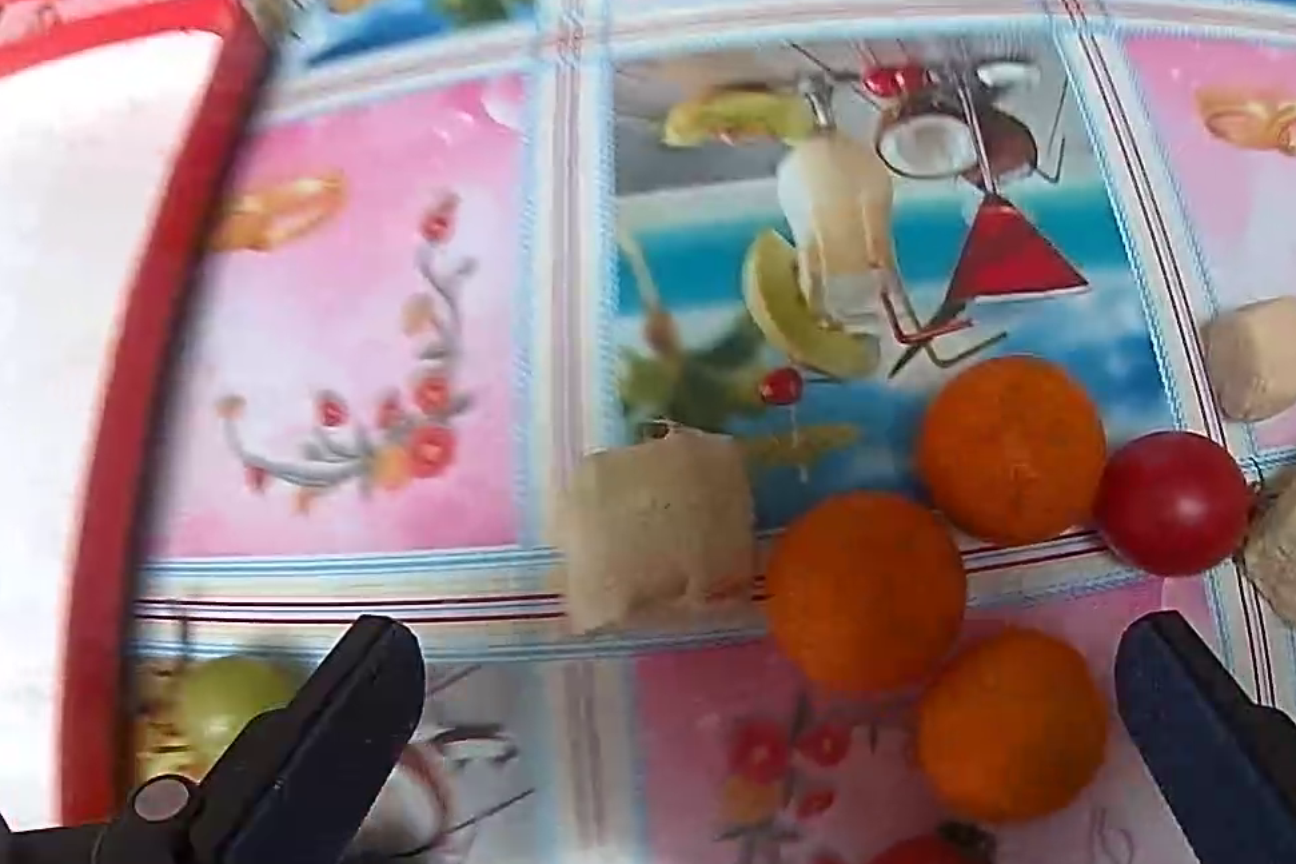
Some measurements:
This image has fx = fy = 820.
Prompt: If you number the objects in this photo along a horizontal line so that the pale beige cut corn-cob-like chunk gets a larger number than the red round tomato at x=1173, y=501, do you start counting from the left or right?
a: right
b: left
Response: a

Prompt: Supposing the image were spun a quarter turn twice, would the red round tomato at x=1173, y=501 lie to the right or left of the pale beige cut corn-cob-like chunk?
a: right
b: left
Response: b

